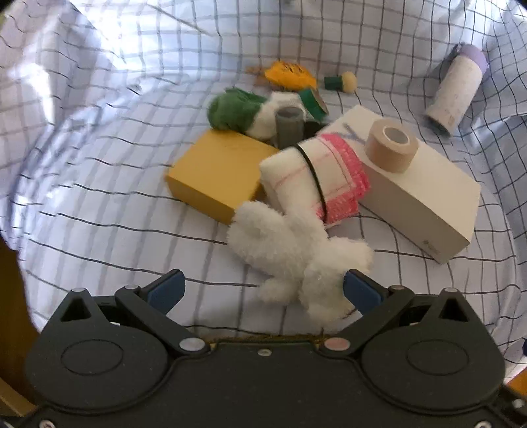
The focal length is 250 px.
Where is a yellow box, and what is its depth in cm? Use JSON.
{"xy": [216, 175], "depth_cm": 21.3}
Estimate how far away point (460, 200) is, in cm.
18.4
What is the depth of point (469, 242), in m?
0.160
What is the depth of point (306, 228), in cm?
16.4
